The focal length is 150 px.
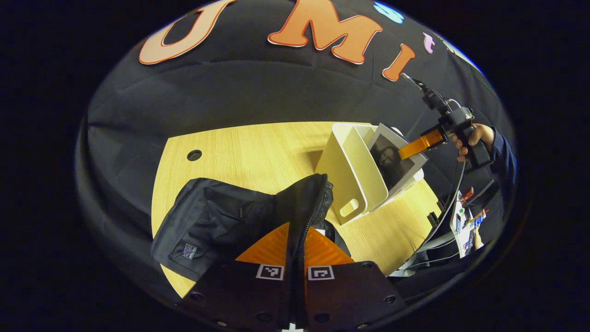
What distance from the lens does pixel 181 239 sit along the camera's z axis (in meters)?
0.21

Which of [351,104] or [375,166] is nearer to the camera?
[375,166]

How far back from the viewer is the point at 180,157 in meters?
0.43

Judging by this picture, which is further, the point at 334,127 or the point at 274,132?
the point at 274,132

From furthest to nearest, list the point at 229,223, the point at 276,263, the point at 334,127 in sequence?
the point at 334,127, the point at 229,223, the point at 276,263

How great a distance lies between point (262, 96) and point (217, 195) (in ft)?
1.37

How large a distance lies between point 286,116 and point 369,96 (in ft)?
1.49

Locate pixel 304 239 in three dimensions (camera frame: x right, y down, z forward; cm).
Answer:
(0.9, 6.1, 10.3)

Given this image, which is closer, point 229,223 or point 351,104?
point 229,223

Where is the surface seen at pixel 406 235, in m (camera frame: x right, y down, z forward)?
(0.414, 0.272, 0.368)

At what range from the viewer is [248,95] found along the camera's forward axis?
0.45 metres

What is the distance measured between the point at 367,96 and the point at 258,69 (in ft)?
1.79

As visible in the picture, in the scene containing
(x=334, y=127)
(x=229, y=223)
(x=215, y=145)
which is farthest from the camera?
(x=215, y=145)

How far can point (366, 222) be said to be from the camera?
391 millimetres

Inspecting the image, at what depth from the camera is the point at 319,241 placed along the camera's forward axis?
102 millimetres

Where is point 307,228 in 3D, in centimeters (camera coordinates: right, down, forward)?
(1.2, 5.5, 11.3)

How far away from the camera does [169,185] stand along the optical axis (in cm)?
34.9

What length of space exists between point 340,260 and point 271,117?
62.4 centimetres

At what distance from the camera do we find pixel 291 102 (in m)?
0.55

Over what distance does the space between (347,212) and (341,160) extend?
184 mm

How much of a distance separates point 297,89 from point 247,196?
0.47 m

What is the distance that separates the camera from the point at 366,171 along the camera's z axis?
1.207 ft

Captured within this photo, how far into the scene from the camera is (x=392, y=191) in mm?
315
